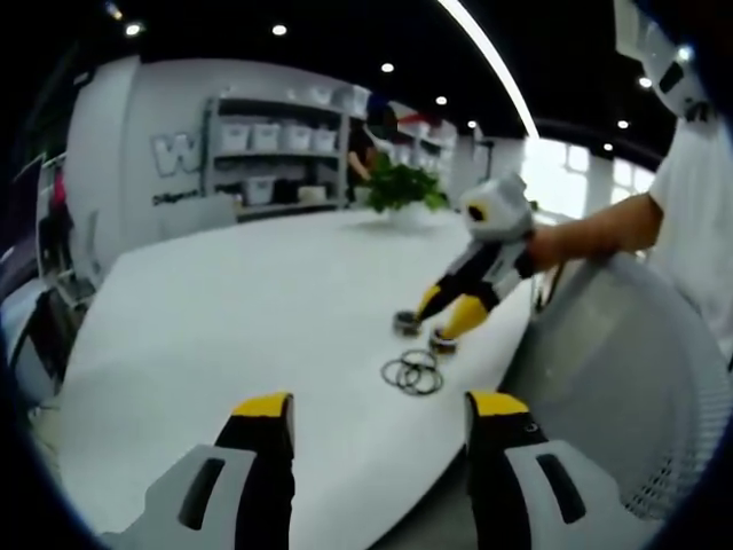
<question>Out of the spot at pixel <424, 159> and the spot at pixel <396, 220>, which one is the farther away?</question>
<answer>the spot at pixel <424, 159></answer>
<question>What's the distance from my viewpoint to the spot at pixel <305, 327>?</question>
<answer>337 millimetres</answer>
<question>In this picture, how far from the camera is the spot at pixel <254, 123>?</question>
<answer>2037 millimetres</answer>
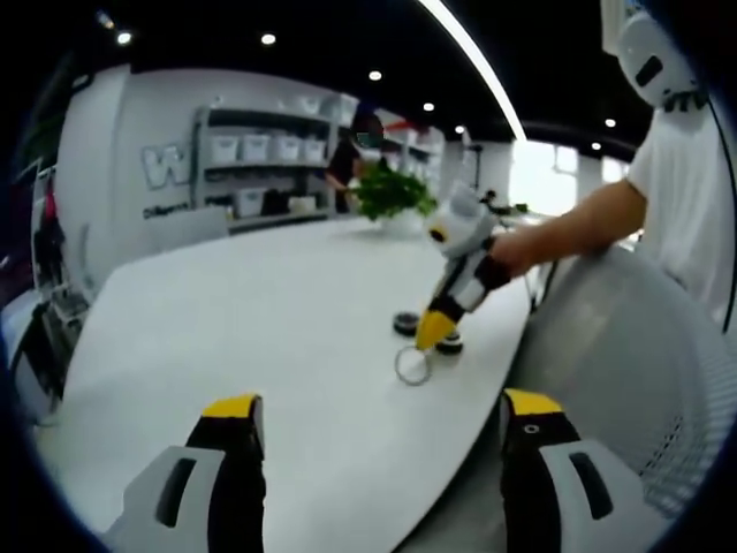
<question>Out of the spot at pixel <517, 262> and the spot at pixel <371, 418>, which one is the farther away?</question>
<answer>the spot at pixel <517, 262></answer>
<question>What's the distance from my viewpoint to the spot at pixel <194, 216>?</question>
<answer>971 millimetres</answer>
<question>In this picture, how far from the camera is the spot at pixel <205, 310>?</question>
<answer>372 millimetres</answer>
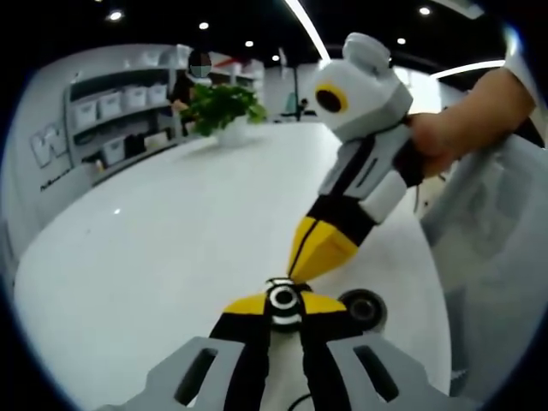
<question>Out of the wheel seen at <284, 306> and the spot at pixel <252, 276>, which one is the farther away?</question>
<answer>the spot at pixel <252, 276></answer>
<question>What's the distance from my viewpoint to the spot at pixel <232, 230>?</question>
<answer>227 millimetres</answer>
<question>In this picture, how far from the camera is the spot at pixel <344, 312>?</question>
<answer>80 millimetres</answer>
